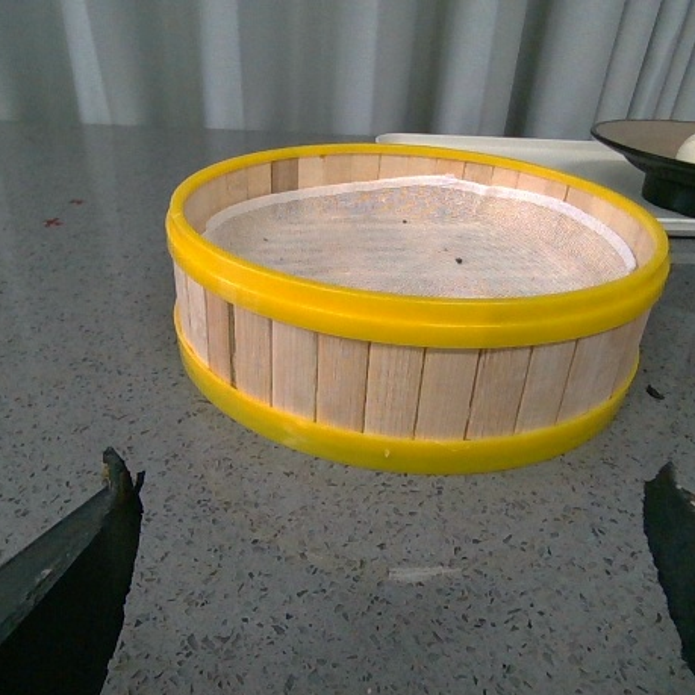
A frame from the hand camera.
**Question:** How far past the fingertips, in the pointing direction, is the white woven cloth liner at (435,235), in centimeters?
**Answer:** 25.9 cm

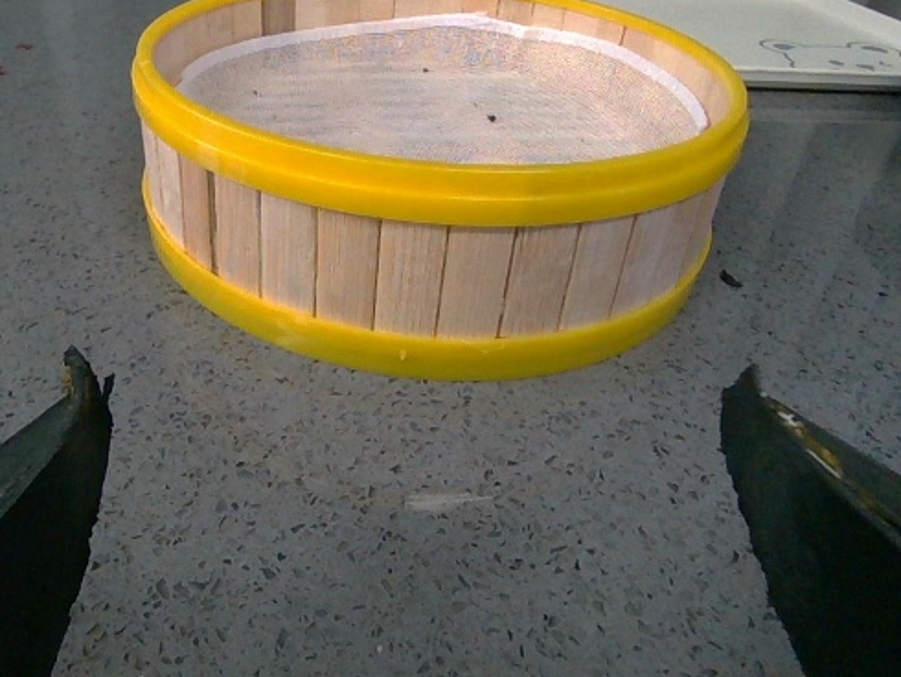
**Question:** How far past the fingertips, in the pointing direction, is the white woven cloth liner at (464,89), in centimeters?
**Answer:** 25.4 cm

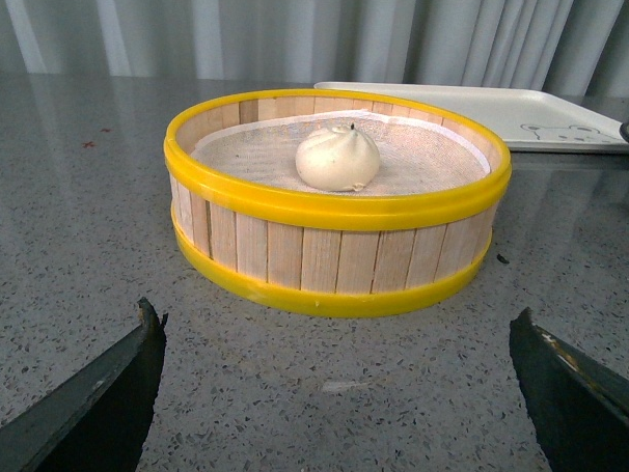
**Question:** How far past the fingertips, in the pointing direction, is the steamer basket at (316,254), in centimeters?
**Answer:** 8.8 cm

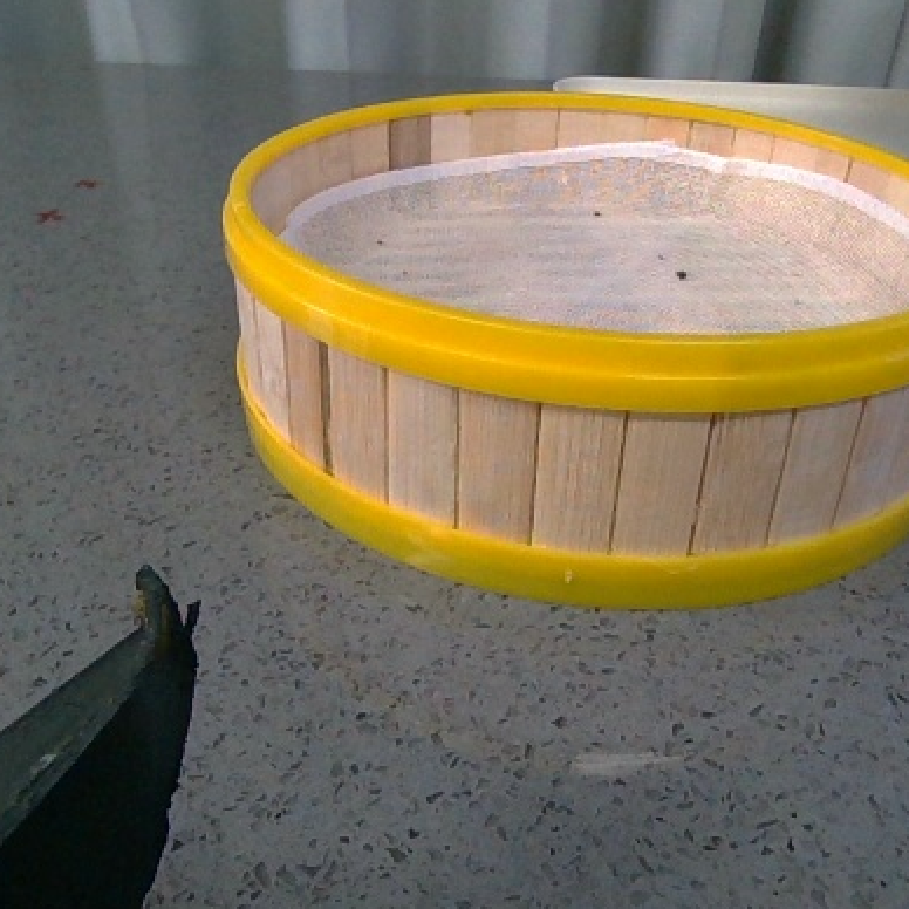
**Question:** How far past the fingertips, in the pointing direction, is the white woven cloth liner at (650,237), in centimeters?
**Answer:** 25.5 cm

